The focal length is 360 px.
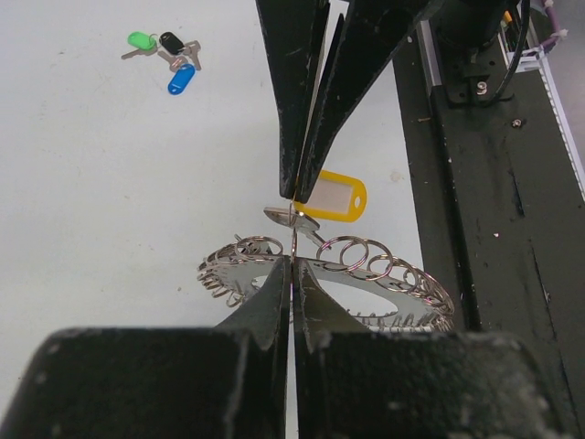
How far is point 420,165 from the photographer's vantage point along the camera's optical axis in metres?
0.388

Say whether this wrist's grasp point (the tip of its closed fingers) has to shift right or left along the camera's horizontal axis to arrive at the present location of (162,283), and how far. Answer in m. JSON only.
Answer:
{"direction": "left", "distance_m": 0.139}

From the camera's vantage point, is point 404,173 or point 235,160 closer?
point 404,173

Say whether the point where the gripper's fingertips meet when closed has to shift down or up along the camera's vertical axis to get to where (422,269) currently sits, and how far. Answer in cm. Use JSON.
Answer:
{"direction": "down", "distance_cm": 2.8}

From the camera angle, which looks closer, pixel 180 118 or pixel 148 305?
pixel 148 305

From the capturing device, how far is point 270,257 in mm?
170

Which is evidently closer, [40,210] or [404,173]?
[404,173]

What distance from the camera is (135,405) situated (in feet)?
0.100

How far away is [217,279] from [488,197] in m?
0.290

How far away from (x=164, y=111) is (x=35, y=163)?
0.180 m

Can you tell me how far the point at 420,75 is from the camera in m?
0.435

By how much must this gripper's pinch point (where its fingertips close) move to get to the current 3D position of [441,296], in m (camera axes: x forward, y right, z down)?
(0.039, 0.079, 0.022)

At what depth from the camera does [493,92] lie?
39.0 cm

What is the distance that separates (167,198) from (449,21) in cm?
37.9

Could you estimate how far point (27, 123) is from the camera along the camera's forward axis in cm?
48.0

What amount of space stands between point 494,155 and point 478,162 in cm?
1.8

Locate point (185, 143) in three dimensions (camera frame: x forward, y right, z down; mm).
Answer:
(434, -135, -96)

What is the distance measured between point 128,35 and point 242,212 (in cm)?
34.3

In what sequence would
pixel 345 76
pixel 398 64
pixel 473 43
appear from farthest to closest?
pixel 398 64 > pixel 473 43 > pixel 345 76

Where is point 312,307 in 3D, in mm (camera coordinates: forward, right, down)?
(92, 4, 22)

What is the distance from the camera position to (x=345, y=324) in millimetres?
81

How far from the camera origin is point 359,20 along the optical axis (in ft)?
0.295

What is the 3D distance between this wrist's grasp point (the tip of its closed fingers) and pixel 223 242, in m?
0.244

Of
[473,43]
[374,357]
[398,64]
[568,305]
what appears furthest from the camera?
[398,64]

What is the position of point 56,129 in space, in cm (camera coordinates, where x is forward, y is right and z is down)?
(47.0, -31.8, -12.3)

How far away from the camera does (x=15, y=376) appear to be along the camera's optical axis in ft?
1.185

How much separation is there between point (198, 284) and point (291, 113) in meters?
0.290
